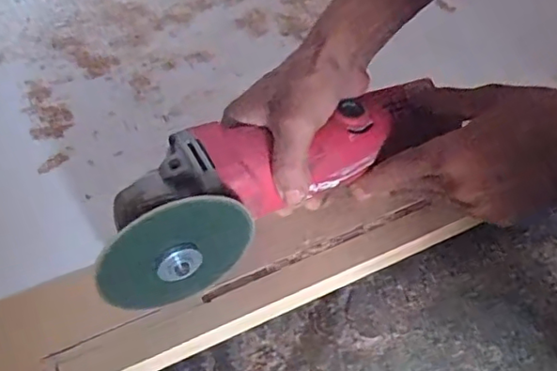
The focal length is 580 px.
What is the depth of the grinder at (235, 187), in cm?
39.2
